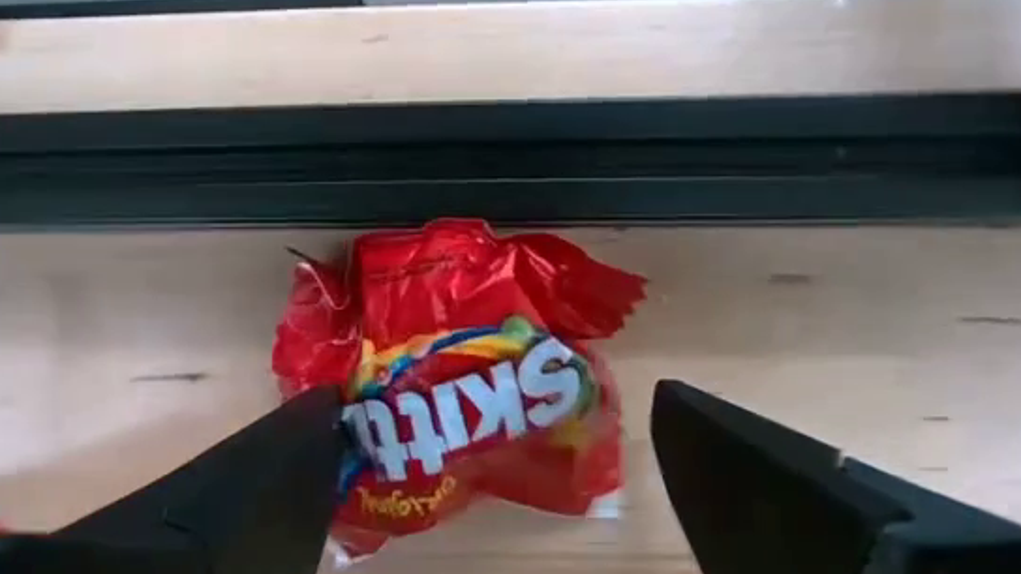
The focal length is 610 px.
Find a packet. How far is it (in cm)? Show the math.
Position in the image: (447, 319)
Opposite edges: (438, 219), (492, 496)
Apparent span = √((492 - 438)² + (496 - 219)²) = 282 px
Physical span ≈ 4.9 cm
Distance = focal length × physical span / apparent span = 610 × 4.9 / 282 = 10.6 cm
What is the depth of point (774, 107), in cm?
10.2
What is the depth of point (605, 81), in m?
0.117
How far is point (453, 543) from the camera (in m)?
0.125
